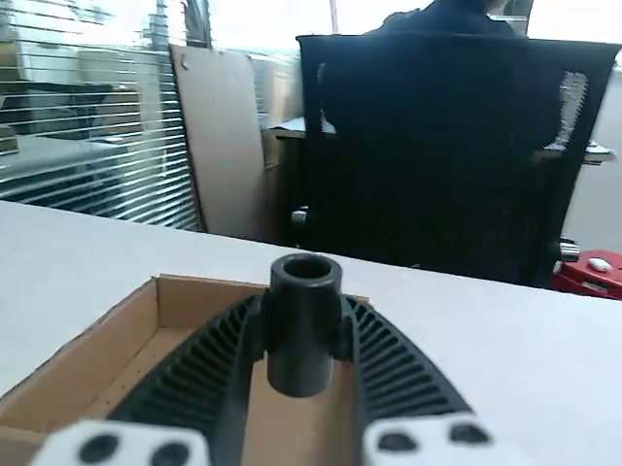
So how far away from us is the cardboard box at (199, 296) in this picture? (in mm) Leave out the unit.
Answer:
308
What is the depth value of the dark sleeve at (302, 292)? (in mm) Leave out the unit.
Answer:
113
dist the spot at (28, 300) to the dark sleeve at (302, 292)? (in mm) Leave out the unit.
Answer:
309
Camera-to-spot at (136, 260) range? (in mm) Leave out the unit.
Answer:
398
